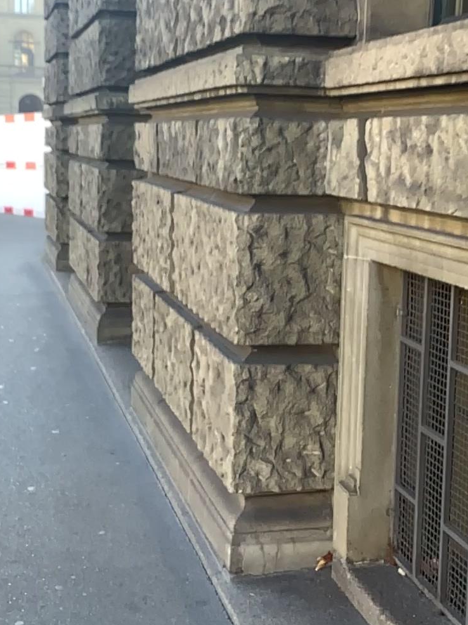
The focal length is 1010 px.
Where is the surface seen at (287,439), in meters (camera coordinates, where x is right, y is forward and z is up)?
(0.18, 3.45, -0.43)

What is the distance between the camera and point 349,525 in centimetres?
338

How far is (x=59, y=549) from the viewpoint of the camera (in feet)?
12.4

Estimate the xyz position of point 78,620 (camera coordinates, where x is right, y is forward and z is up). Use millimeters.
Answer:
(-490, 3218, -964)

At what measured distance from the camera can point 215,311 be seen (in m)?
3.72

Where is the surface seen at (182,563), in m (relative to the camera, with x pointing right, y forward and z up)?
(-0.18, 3.66, -0.89)

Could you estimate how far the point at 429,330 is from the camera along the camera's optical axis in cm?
308

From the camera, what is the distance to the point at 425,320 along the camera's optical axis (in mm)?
3094

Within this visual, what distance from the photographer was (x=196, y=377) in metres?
3.92

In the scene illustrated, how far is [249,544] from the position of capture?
3531mm

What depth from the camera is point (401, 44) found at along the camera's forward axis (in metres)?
2.63

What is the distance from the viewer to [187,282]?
4.06m
